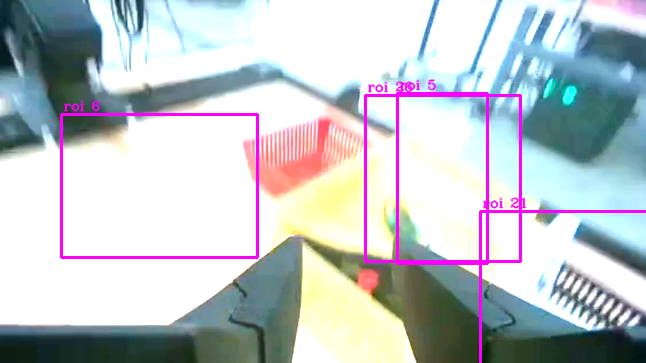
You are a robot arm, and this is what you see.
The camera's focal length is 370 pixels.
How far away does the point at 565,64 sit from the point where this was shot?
approx. 2.52 metres

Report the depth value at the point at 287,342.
approx. 0.08 metres

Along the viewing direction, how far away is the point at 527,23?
approx. 2.74 metres

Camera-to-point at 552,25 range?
approx. 2.74 metres

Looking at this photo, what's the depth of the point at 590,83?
approx. 2.40 metres

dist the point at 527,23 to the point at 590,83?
approx. 0.66 metres

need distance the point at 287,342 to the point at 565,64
approx. 3.04 metres

